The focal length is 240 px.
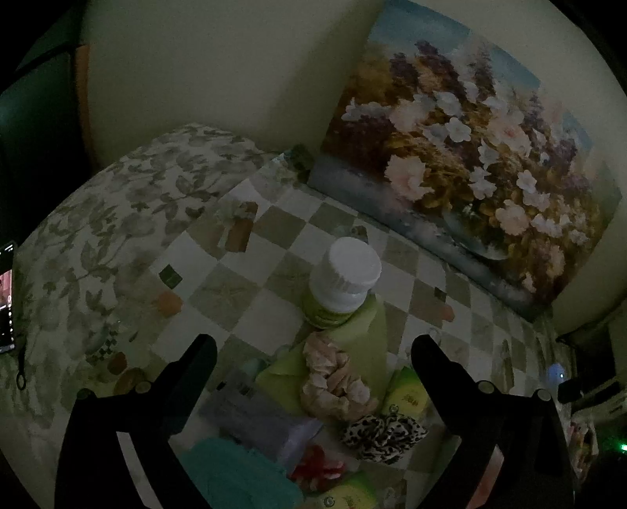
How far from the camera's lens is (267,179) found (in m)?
0.39

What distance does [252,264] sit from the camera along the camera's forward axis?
0.993 feet

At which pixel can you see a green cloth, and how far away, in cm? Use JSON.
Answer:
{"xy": [368, 333], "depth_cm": 28.9}

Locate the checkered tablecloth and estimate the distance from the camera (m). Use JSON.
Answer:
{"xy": [220, 290], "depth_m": 0.269}

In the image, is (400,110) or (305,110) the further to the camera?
(305,110)

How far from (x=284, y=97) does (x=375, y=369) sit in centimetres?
52.2

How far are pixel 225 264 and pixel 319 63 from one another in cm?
41.5

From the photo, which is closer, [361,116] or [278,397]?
[278,397]

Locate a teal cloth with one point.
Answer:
[235,474]

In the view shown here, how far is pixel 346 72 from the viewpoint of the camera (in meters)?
0.34

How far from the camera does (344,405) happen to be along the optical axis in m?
0.21

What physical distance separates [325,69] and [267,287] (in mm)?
419

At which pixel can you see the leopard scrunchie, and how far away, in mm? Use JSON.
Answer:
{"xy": [384, 433], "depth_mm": 179}

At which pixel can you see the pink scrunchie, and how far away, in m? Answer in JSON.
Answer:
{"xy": [333, 376], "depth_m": 0.224}

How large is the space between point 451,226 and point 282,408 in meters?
0.39

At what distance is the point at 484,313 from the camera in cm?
36.0

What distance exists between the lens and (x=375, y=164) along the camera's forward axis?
0.37 metres

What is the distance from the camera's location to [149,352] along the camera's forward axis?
0.20 meters

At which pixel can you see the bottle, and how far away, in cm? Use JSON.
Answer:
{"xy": [345, 282], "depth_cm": 19.8}

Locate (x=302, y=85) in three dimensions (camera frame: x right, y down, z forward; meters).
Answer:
(-0.020, -0.371, 0.385)

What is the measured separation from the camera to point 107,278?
0.23 m

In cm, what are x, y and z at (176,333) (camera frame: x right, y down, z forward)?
(-14.5, 7.0, 22.3)
